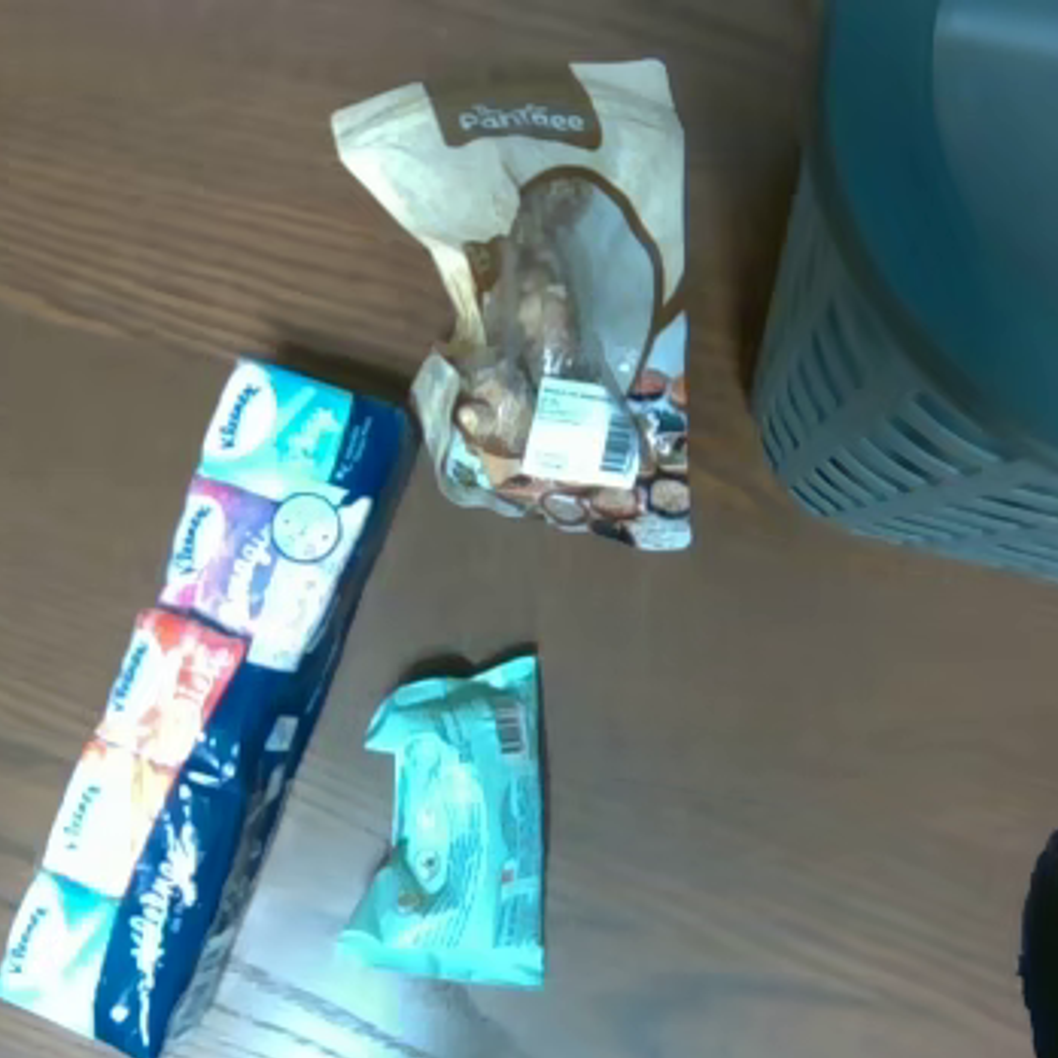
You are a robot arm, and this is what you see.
**Question:** the long blue multipack, width
Measure in inches. Leave out the unit.
**Answer:** 3.2

**Question:** Give me a length estimate for the long blue multipack. Measure in inches. Leave out the unit.
**Answer:** 10.2

**Question:** I'd like the distance from the camera to the crinkled pale wrapper @ (448, 186). Measure in inches. Leave out the unit.
**Answer:** 16.0

